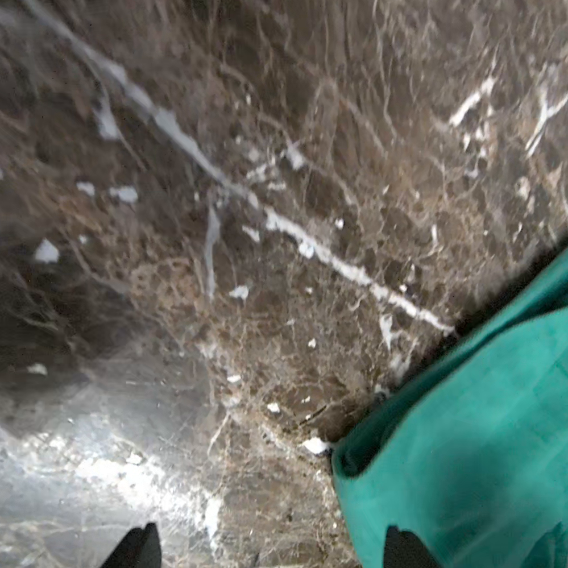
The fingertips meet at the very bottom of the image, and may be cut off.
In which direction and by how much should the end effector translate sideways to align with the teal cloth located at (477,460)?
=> The lateral offset of the teal cloth from the gripper fingertips is 13.0 centimeters right.
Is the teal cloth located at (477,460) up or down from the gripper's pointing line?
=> For pointing at the teal cloth located at (477,460), the required vertical shift in the gripper's own frame is down.
